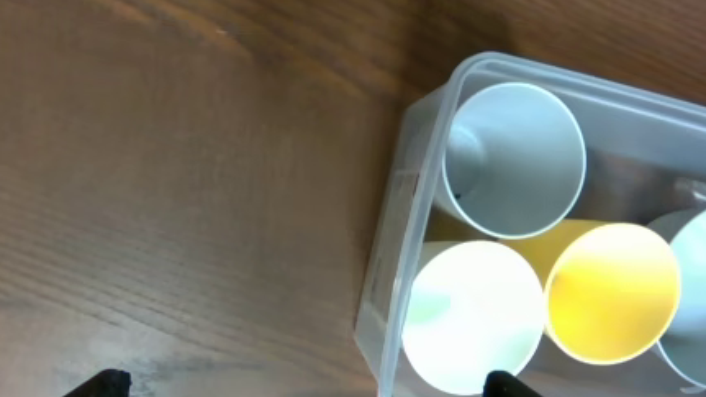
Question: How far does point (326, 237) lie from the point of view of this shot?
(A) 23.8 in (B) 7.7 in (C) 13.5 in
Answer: (C)

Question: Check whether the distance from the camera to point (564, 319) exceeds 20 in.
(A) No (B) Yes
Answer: (A)

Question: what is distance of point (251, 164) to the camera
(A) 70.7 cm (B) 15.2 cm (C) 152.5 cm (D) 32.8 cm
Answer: (D)

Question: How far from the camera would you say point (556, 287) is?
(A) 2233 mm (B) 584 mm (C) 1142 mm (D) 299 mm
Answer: (D)

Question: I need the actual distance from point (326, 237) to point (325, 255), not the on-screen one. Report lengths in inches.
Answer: 0.5 in

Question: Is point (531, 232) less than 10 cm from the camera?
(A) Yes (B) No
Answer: (B)

